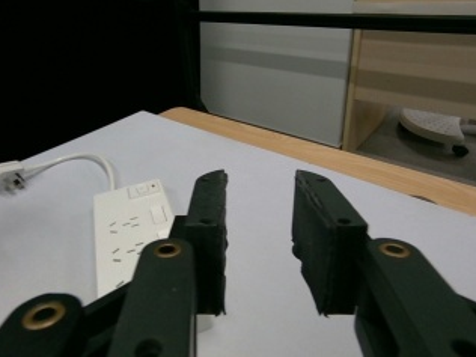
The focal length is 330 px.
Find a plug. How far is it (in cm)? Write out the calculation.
Pixel: (9, 180)
Edges: (8, 161), (8, 190)
Size in the image = 190 − 161 = 29 px
Actual size ≈ 4.3 cm
Distance from the camera = focal length × actual size / size in the image = 330 × 4.3 / 29 = 48.9 cm
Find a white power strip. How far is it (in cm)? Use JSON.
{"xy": [133, 211], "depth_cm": 37.1}
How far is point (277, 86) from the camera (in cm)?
162.3
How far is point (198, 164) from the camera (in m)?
0.497
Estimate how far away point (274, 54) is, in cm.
156.7
